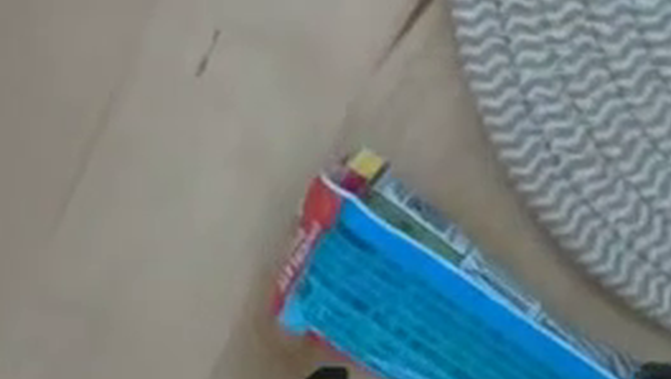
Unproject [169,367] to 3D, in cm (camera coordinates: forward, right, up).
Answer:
(20.3, -4.1, -4.4)

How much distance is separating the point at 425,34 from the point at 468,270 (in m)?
0.060

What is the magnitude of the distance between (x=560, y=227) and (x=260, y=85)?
0.080 meters

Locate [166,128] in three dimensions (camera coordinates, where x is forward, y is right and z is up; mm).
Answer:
(205, -40, 14)

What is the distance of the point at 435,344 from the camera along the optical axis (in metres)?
0.182

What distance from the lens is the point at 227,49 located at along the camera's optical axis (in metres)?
0.204

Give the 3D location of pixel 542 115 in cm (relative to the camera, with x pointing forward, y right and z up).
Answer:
(19.5, 5.0, 1.7)

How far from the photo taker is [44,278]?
205mm

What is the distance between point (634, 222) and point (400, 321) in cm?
6.2

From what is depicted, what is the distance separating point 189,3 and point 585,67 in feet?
0.316

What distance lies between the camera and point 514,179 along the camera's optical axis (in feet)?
0.646

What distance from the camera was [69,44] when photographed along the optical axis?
0.207 meters

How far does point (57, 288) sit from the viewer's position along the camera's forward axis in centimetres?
20.5

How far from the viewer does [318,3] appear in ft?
0.668

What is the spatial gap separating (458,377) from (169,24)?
109 mm

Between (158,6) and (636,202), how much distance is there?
12.4cm

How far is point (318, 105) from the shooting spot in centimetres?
20.3

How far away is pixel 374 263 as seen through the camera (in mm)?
183
